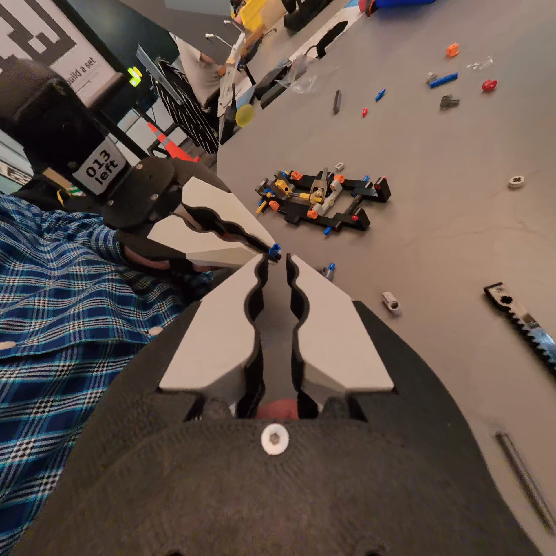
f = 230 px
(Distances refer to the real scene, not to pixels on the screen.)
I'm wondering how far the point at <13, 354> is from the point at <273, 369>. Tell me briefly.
About 15.4 cm.

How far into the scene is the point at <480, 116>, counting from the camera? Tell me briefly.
Close to 20.3 cm.

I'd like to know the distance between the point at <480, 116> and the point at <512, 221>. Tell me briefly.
Roughly 12.1 cm in a straight line.

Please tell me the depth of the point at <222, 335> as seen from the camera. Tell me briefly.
Roughly 7.9 cm.

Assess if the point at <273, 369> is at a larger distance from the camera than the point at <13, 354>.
yes

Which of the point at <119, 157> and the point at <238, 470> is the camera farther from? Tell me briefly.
The point at <119, 157> is further.

